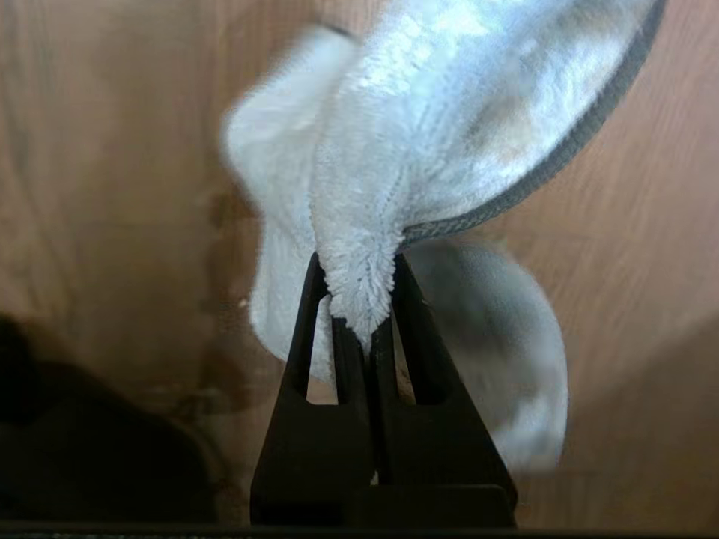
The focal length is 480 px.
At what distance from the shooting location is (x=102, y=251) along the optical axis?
46.0cm

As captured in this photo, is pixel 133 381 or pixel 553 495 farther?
pixel 553 495

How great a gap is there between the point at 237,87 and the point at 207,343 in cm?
26.9

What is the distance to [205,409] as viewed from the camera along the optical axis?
0.558 metres

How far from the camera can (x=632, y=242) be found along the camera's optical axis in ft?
1.758

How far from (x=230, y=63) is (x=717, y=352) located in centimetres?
61.7

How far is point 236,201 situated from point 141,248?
109 millimetres

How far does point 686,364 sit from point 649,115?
303 mm

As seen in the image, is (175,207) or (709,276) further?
(709,276)

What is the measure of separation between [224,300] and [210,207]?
0.102m

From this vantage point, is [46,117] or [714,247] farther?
[714,247]

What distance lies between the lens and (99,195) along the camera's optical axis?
43.6cm

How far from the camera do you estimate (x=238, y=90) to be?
1.353 feet

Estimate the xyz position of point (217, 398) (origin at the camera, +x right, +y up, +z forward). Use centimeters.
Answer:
(-16.8, -15.2, 55.2)

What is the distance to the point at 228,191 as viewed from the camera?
0.449m

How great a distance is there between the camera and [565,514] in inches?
26.45

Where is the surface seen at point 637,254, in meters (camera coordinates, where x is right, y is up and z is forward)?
(0.298, 0.016, 0.544)

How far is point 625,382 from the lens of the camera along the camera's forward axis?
1.974 feet

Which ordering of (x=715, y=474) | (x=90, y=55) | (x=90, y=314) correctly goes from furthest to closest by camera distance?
(x=715, y=474)
(x=90, y=314)
(x=90, y=55)

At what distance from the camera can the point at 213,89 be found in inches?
16.12

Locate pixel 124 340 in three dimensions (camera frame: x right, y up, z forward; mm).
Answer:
(-257, -78, 505)

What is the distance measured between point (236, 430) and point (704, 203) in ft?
1.886

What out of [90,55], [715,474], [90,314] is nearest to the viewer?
[90,55]
